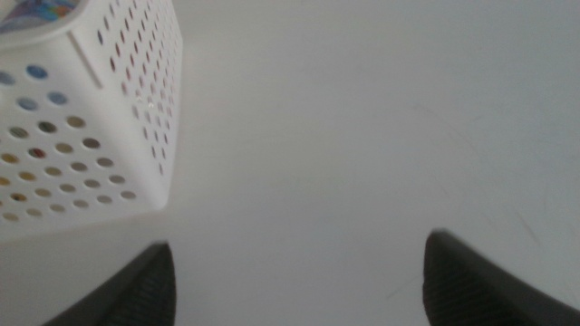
left or right from the fingertips to the dustbin @ (x=101, y=119)	left
the dustbin @ (x=101, y=119) forward separation from the fingertips along the gripper's pointing direction	110 millimeters
